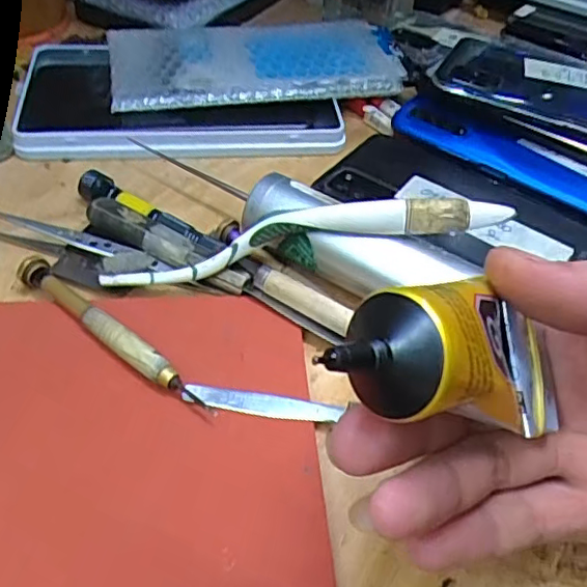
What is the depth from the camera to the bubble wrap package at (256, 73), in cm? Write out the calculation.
Opposite edges: (110, 71), (399, 57)
Physical size parallel to the image plane ≈ 17.4 cm
Apparent size = √((399 − 110)² + (71 − 57)²) = 289 px
Focal length ≈ 620 px
Depth = focal length × physical size / apparent size = 620 × 17.4 / 289 = 37.3 cm
